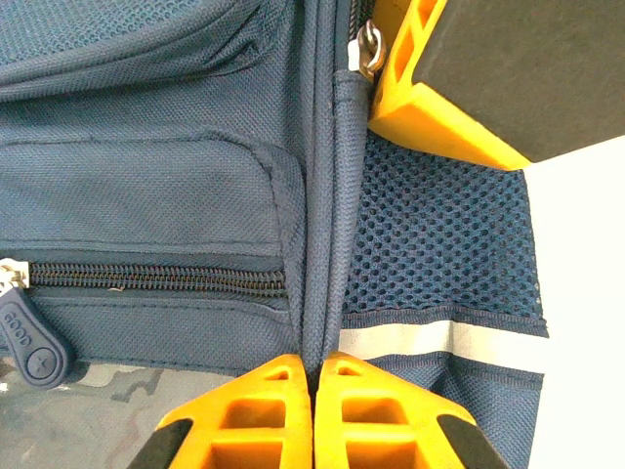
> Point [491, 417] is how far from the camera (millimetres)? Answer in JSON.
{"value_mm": 103}
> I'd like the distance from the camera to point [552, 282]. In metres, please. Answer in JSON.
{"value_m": 0.134}
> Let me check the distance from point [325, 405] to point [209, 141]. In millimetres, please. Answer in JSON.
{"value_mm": 73}
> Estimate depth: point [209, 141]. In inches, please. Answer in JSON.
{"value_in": 4.1}
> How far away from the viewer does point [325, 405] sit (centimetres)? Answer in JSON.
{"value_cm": 6.7}
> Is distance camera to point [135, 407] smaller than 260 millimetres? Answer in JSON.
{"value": true}
